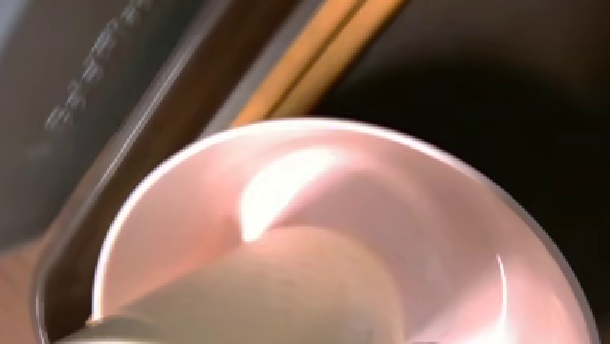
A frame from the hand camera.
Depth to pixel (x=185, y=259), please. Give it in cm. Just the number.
12.4

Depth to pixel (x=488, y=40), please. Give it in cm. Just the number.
12.7

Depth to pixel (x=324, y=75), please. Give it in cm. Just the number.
14.1

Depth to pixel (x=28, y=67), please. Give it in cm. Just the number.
11.4

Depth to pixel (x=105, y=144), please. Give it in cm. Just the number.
15.7

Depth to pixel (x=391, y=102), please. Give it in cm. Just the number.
13.9

